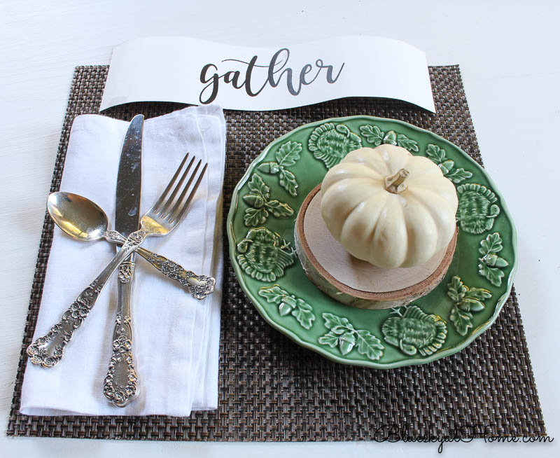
> How far does the woven brown placemat lie from the point of view of this shot?
1) 41.8 cm 2) 25.3 cm
1
> How far from the camera would you say the white cloth napkin is?
1) 41.6 cm 2) 173.3 cm 3) 84.9 cm 4) 20.4 cm
1
> How far does the camera sit from the silver spoon?
1) 42.8 cm 2) 25.6 cm
1
> Depth of the silver fork from the viewer?
1) 88.6 cm 2) 182.9 cm 3) 42.9 cm 4) 20.8 cm
3
> Camera distance of the silver knife?
1) 23.0 cm 2) 12.3 cm 3) 43.1 cm
3
> I need to know if the green ceramic plate is closer than 80 cm to the camera.
1) No 2) Yes
2
> distance from camera to the point at 402,206?
1) 8.0 cm 2) 17.1 cm 3) 3.7 cm 4) 36.6 cm
4
